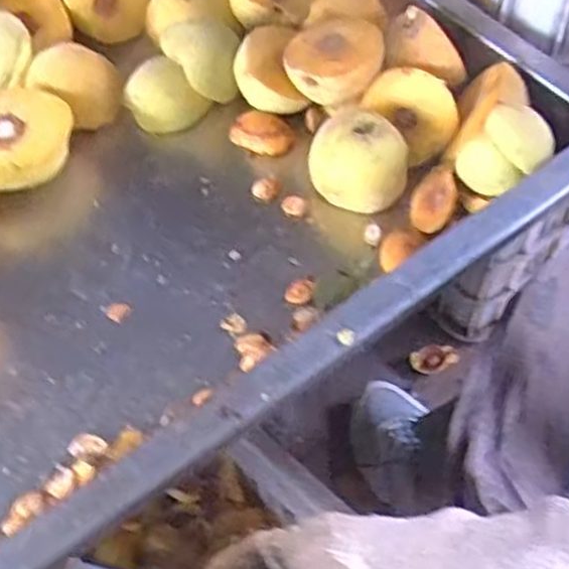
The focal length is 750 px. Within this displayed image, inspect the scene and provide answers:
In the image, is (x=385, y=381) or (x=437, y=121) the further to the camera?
(x=385, y=381)

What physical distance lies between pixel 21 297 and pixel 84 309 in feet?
0.14

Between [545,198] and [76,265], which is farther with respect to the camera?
[76,265]

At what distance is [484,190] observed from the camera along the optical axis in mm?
464

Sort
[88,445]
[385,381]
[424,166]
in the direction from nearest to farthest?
[88,445], [424,166], [385,381]

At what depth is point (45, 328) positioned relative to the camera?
44.9cm

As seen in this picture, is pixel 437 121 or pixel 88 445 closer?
pixel 88 445

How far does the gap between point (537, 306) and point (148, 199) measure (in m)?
0.26

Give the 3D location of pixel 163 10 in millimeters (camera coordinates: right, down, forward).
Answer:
(-89, -203, 558)

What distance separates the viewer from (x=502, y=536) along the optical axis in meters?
0.26

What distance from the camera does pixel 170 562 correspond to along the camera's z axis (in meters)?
0.57

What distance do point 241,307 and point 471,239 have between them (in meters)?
0.14

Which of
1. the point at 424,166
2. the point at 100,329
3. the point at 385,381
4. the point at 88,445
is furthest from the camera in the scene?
the point at 385,381

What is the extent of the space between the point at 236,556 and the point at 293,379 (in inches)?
4.27

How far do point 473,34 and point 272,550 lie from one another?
381 millimetres

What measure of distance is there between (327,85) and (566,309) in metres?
0.21

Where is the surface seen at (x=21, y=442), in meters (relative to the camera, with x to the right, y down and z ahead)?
(-0.138, 0.083, 0.411)

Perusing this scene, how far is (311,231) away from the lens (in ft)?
1.58

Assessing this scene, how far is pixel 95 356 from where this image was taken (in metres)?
0.44

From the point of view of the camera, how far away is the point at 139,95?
52.4 centimetres

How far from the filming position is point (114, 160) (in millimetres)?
530

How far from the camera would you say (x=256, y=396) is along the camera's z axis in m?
0.36

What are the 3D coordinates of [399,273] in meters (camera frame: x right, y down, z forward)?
(0.060, -0.006, 0.390)
